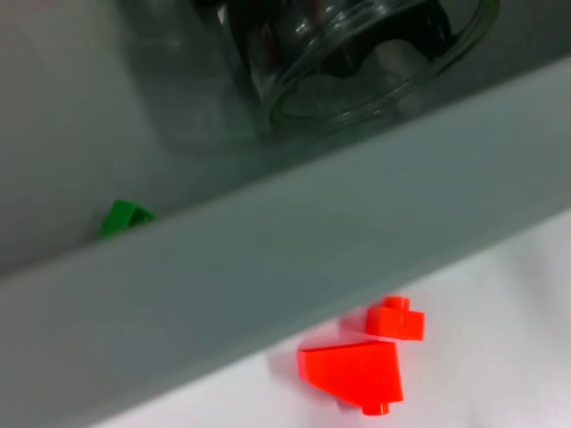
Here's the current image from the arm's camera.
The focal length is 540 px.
(1) camera to the spot at pixel (515, 316) distance pls
Solution: ~20.2 cm
(2) please estimate depth for the spot at pixel (426, 25)
Solution: ~18.5 cm
(3) Work out whether the spot at pixel (561, 226) or the spot at pixel (394, 354) is the more distant one.
Solution: the spot at pixel (561, 226)
(4) How distant is the spot at pixel (561, 226) from the spot at pixel (515, 316)?
Solution: ~4.0 cm
(5) Less than 45 cm between the lens and the spot at pixel (413, 61)? (Y/N)
Solution: Y
